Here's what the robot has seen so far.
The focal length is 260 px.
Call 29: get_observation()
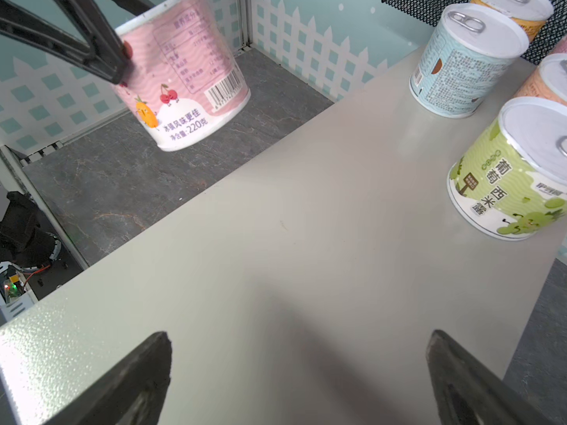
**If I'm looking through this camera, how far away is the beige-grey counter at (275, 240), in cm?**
18.0

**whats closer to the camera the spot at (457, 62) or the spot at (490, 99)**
spot at (457, 62)

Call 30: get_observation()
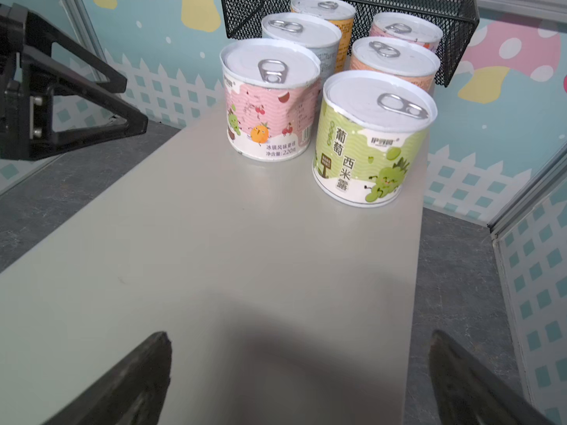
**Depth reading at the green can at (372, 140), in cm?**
15.1

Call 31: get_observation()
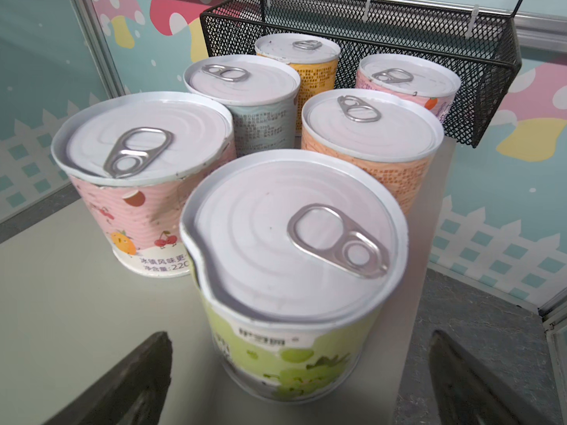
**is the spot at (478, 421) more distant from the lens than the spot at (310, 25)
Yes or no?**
No

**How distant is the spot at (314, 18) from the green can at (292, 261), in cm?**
44.9

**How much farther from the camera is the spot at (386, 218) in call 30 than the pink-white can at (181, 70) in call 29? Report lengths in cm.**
4.2

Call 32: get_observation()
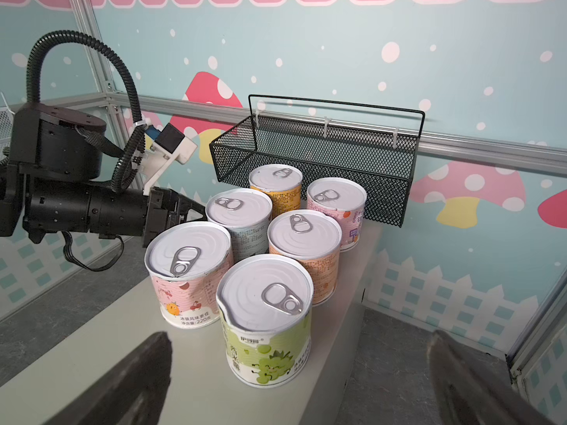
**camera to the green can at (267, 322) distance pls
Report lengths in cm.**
18.8

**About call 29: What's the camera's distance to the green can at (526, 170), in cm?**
14.6

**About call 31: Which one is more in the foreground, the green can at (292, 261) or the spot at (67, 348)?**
green can at (292, 261)

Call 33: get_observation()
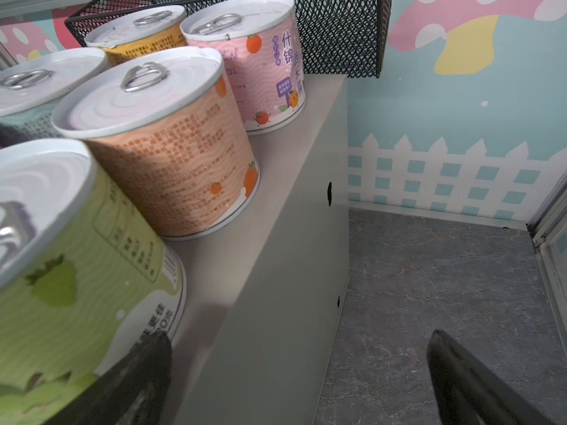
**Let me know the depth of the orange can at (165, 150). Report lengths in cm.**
10.6

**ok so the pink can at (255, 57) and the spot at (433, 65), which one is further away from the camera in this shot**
spot at (433, 65)

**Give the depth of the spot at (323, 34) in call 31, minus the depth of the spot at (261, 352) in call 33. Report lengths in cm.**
11.4

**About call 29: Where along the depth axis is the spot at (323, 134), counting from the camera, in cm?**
22.8

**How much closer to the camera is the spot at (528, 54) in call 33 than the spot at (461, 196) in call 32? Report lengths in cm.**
17.9

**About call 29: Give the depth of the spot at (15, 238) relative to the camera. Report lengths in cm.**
41.3

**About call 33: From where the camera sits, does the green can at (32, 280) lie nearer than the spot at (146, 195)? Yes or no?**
Yes

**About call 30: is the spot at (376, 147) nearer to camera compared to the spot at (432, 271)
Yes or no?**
Yes

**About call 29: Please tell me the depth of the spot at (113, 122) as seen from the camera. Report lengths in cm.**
69.2

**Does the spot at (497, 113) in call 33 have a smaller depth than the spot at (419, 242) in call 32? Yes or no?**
Yes

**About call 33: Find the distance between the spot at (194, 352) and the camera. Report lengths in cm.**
10.5

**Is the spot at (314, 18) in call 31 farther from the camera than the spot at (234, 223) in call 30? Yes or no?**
Yes

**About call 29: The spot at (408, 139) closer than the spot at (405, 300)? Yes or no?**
No

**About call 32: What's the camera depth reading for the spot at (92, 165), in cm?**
29.9

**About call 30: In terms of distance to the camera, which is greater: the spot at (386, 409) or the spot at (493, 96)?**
spot at (493, 96)

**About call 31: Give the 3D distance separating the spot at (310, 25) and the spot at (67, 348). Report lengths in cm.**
47.0

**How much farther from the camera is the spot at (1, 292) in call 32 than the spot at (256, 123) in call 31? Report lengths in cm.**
58.5

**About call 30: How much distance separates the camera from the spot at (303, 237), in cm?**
17.3

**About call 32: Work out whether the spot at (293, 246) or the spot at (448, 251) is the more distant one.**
spot at (448, 251)

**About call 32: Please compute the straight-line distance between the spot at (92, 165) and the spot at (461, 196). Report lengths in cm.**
59.4

